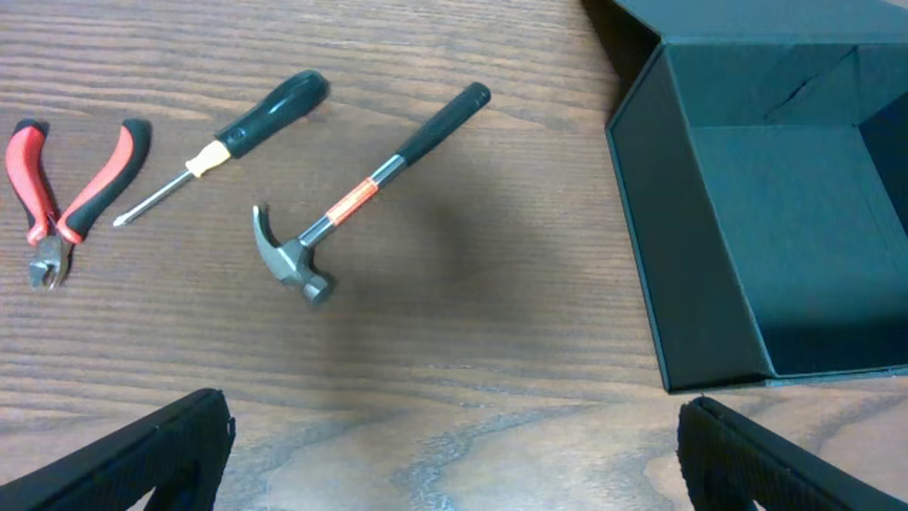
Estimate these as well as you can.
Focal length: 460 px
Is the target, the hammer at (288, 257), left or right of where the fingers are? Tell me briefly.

Hmm, left.

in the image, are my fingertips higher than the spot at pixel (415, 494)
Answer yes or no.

Yes.

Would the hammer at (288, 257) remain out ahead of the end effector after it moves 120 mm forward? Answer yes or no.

yes

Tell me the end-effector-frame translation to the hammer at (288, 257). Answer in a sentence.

It's 93 mm to the left, 40 mm down and 157 mm forward.

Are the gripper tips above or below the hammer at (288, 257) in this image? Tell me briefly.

In the image, the gripper tips are below the hammer at (288, 257).

